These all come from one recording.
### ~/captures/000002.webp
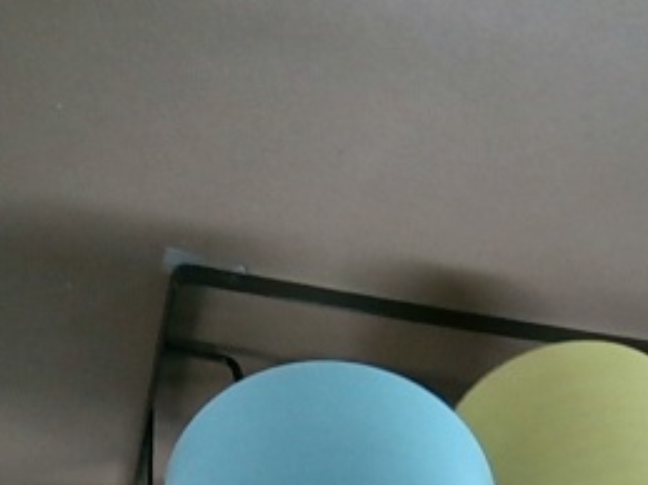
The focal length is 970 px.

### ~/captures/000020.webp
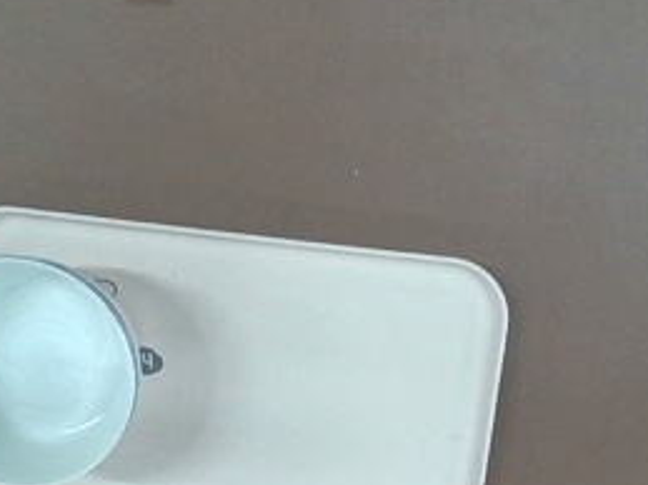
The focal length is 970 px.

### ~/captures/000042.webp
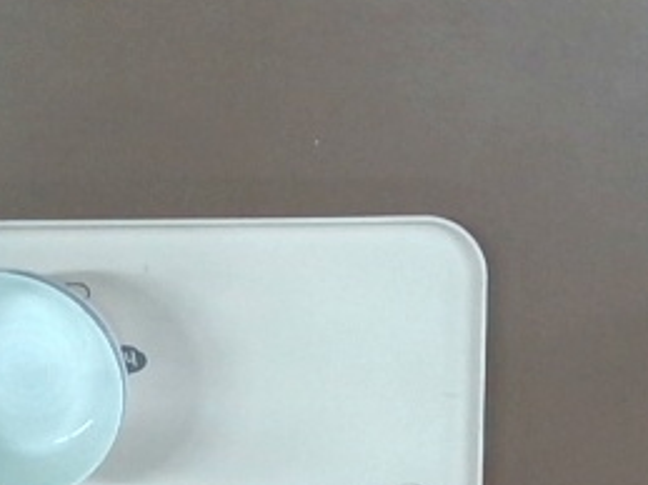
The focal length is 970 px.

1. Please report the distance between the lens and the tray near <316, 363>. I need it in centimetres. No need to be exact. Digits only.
54
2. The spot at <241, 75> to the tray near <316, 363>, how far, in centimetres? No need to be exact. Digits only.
16
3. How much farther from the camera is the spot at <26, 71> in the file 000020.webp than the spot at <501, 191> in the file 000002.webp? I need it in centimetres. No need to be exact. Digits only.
19
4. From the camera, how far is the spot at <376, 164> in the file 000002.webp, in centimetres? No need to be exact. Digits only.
33
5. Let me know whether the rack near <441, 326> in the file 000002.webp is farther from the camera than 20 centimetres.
yep
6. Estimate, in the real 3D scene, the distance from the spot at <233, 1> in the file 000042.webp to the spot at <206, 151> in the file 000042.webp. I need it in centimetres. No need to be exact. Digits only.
8
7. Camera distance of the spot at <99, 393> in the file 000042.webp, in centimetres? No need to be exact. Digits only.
51
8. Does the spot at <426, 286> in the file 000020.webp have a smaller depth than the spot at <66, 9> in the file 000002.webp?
nope
